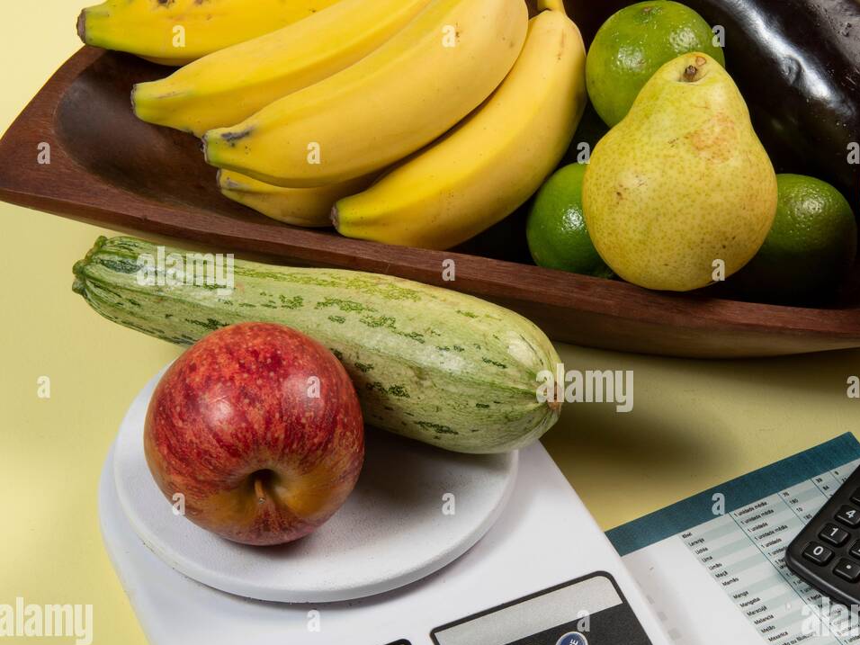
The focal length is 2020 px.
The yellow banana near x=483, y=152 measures 4.1 cm across.
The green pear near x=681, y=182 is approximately 7.1 cm in width.
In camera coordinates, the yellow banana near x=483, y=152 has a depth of 82.3 cm.
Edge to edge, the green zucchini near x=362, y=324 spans 5.4 cm.
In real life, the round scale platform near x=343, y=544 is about 13.6 cm long.
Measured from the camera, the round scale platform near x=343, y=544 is 74.2 cm away.
